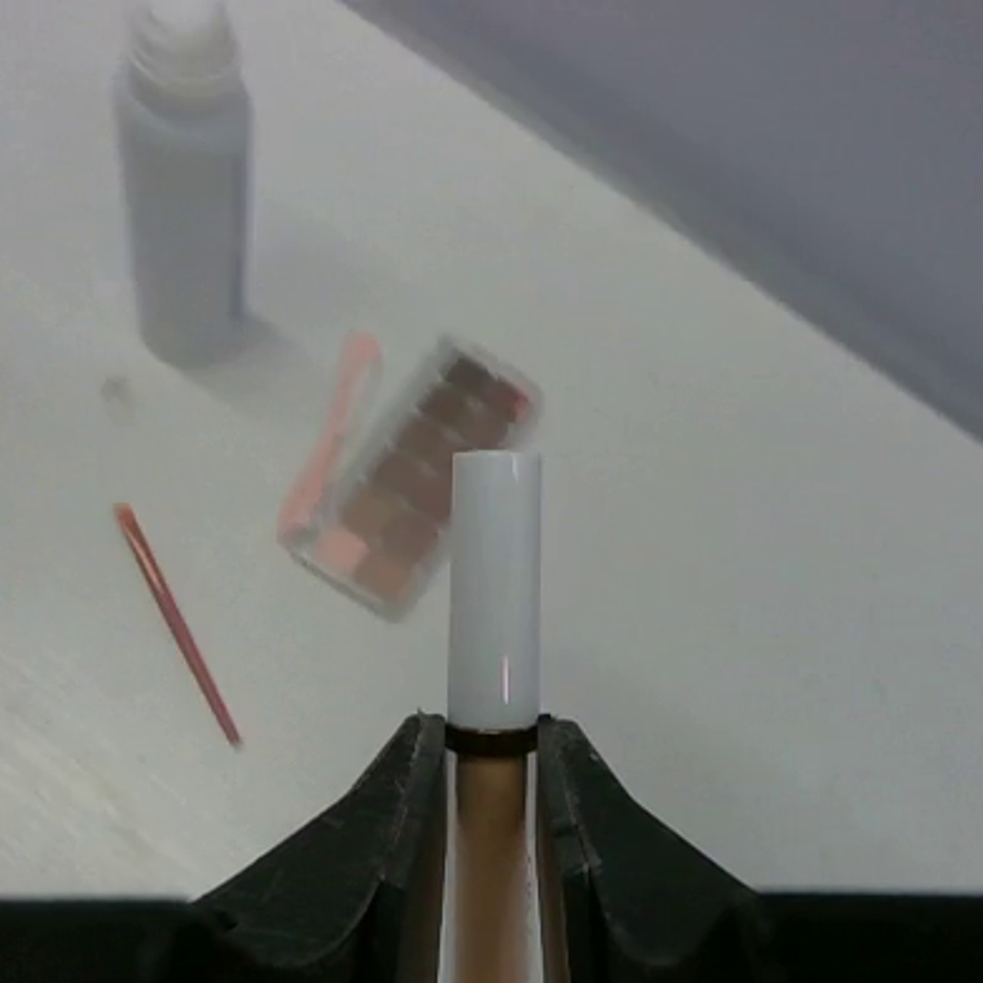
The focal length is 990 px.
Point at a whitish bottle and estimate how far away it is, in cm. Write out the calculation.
Location: (187, 177)
Opposite edges: (124, 184), (247, 184)
Size in pixels = 247 - 124 = 123 px
Actual size: about 4.1 cm
Depth = focal length * actual size / size in pixels = 990 * 4.1 / 123 = 33.0 cm
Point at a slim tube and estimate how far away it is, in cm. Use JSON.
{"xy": [499, 579], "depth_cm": 15.8}
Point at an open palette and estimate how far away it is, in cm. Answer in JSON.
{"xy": [418, 494], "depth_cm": 41.5}
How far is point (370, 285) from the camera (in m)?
0.453
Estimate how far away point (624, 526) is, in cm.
44.1
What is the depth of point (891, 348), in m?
0.534
